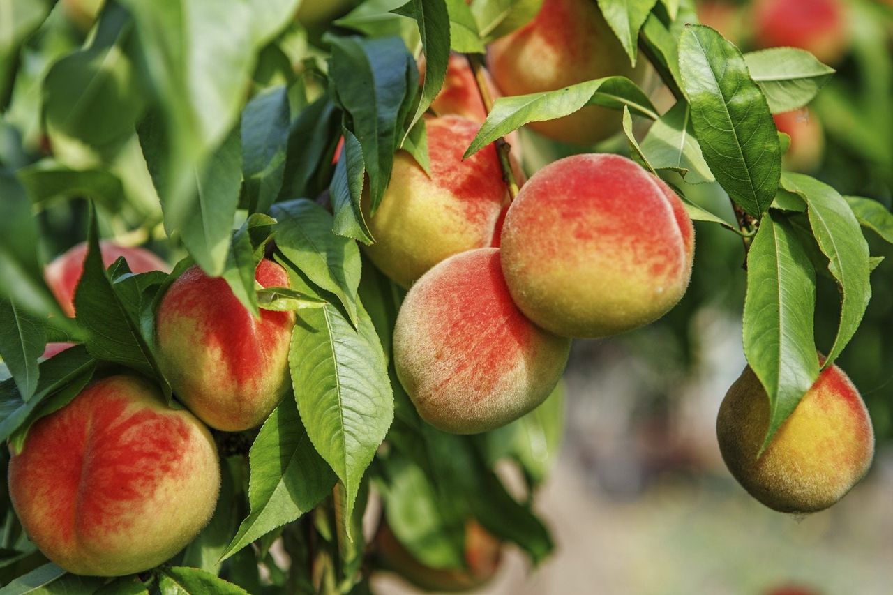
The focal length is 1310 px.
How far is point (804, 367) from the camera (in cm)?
42.6
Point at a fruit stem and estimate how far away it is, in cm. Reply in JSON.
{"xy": [488, 107], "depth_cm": 52.3}
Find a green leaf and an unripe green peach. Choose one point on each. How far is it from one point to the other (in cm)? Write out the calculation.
Green leaf: pixel (340, 388), depth ≈ 44.2 cm
Unripe green peach: pixel (114, 480), depth ≈ 43.6 cm
Offset in the image plane ≈ 8.0 cm
Depth offset = 44.2 - 43.6 = 0.6 cm
Straight-line distance = √(offset in the image plane² + depth offset²) = √(8.0² + 0.6²) = 8.0 cm
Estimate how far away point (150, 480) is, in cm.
43.9
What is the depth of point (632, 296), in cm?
42.8
